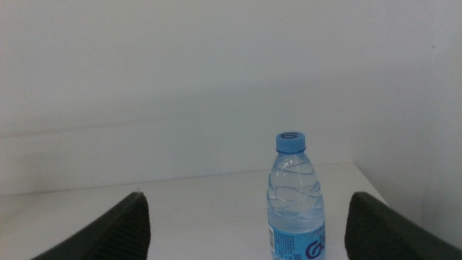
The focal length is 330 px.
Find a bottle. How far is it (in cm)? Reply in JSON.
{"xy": [294, 196], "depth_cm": 35.1}
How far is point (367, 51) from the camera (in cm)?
58.7
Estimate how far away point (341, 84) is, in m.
0.607
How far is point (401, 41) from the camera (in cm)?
58.0
